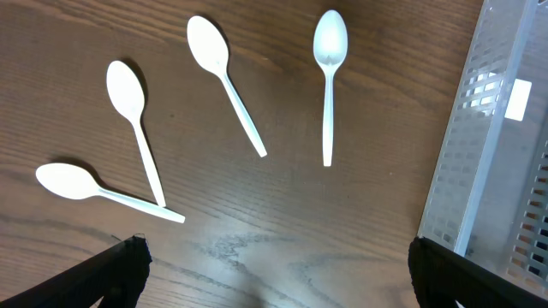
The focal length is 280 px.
point (x=27, y=99) to point (x=479, y=46) dist (centimetres): 51
point (x=27, y=99) distance from viewpoint (centimetres): 32
viewer distance to point (x=306, y=15) (centimetres): 31
point (x=479, y=46) depth (from camera) (centimetres): 29
point (x=231, y=76)–point (x=290, y=263) distance (centimetres): 22
point (x=290, y=263) distance from lens (centimetres): 32
point (x=231, y=76) distance to camera (centimetres): 31
